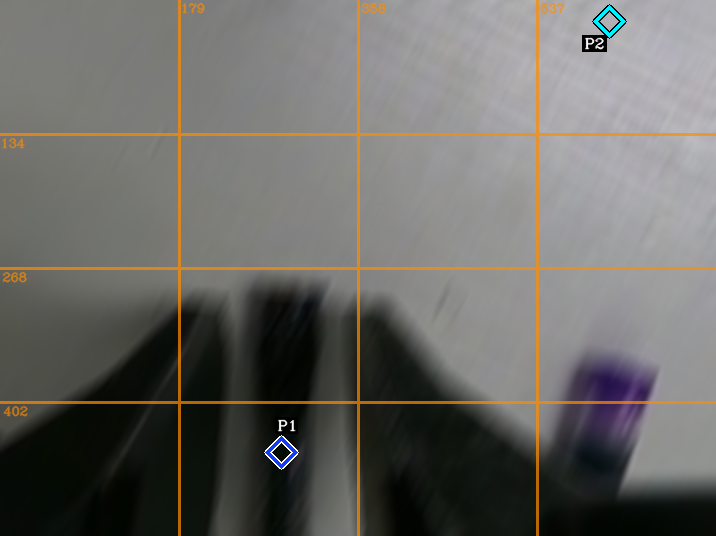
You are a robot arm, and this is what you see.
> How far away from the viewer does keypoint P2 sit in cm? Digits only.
15.7
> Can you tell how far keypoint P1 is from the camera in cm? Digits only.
15.3
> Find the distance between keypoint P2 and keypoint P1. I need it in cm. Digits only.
8.4
